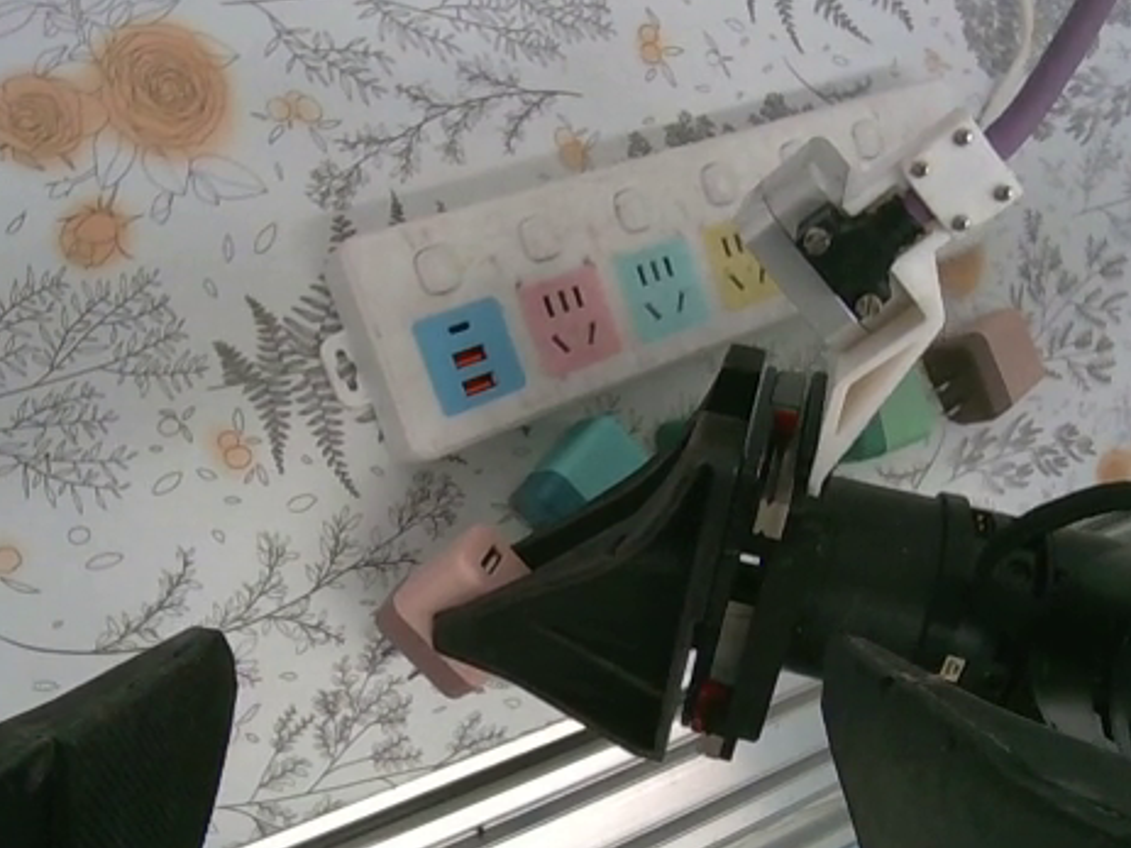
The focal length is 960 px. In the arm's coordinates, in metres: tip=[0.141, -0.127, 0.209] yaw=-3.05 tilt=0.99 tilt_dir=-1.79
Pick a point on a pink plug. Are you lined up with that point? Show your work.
Pink plug: at (480, 563)
Spot straight below the gripper: (279, 611)
Gap right in the image ≈ 0.050 m
Gap up in the image ≈ 0.016 m
Image right, in the arm's axes = (cos(yaw), sin(yaw)) = (cos(-3.05), sin(-3.05)) = (-0.996, -0.091)
Image up, in the arm's axes = (-sin(yaw), cos(yaw)) = (0.091, -0.996)
Move = gap right × image right + gap up × image up = 0.050 × (-0.996, -0.091) + 0.016 × (0.091, -0.996) = (-0.048, -0.020) m
Target = tip + move = (0.141, -0.127) + (-0.048, -0.020) = (0.093, -0.147) m
Length of the move = √((-0.048)² + (-0.020)²) = 0.052 m
Lined up (within 0.02 m)? 0.052 ≥ 0.02, so no
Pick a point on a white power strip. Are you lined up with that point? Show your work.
White power strip: at (489, 314)
Spot straight below the gripper: (279, 611)
Gap right in the image ≈ 0.064 m
Gap up in the image ≈ 0.104 m
Image right, in the arm's axes = (cos(yaw), sin(yaw)) = (cos(-3.05), sin(-3.05)) = (-0.996, -0.091)
Image up, in the arm's axes = (-sin(yaw), cos(yaw)) = (0.091, -0.996)
Move = gap right × image right + gap up × image up = 0.064 × (-0.996, -0.091) + 0.104 × (0.091, -0.996) = (-0.054, -0.109) m
Target = tip + move = (0.141, -0.127) + (-0.054, -0.109) = (0.087, -0.236) m
Length of the move = √((-0.054)² + (-0.109)²) = 0.122 m
Lined up (within 0.02 m)? 0.122 ≥ 0.02, so no
